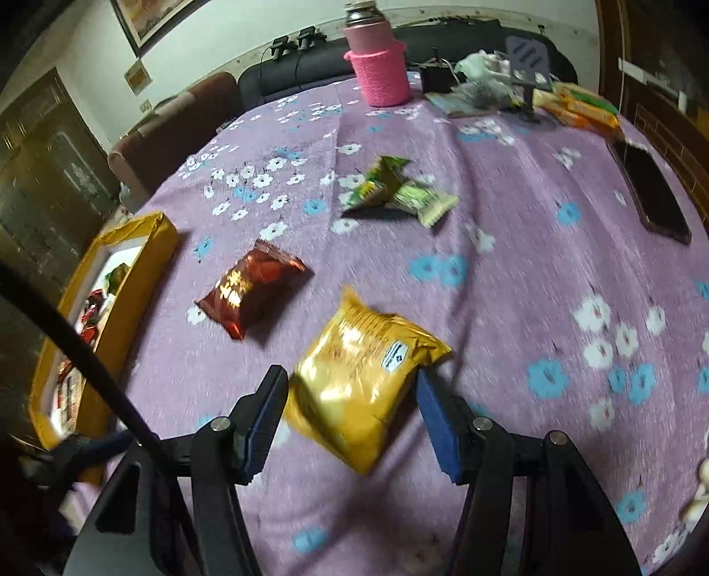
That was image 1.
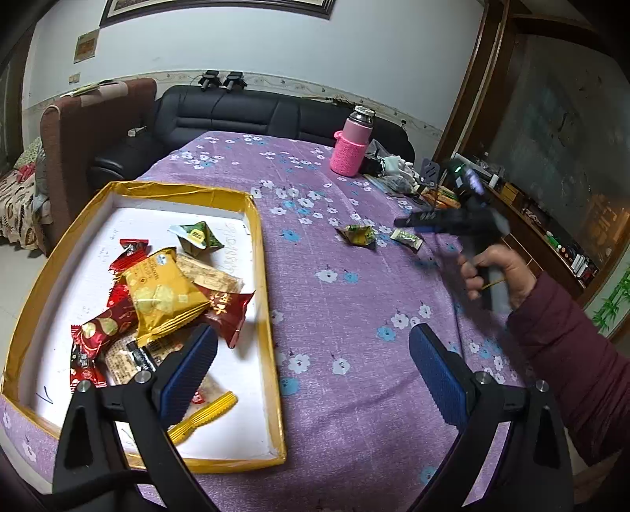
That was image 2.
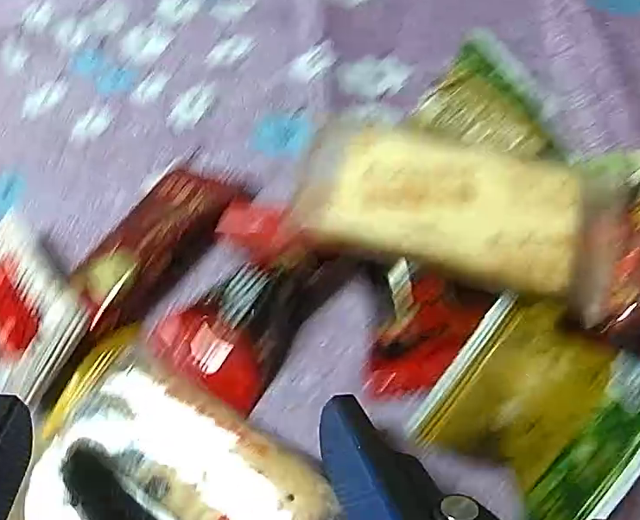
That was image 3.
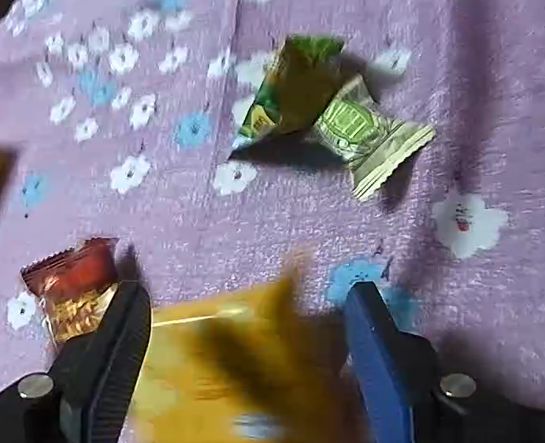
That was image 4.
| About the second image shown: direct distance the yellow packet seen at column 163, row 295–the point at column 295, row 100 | 157 cm |
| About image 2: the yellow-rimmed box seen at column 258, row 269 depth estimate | 24 cm |
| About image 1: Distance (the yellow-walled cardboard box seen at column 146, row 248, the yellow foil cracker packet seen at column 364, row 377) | 26 cm |
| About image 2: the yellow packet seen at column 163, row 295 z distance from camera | 15 cm |
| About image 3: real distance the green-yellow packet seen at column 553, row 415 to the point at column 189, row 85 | 19 cm |
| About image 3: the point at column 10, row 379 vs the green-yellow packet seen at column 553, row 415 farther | The point at column 10, row 379 |
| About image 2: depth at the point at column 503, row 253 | 23 cm |
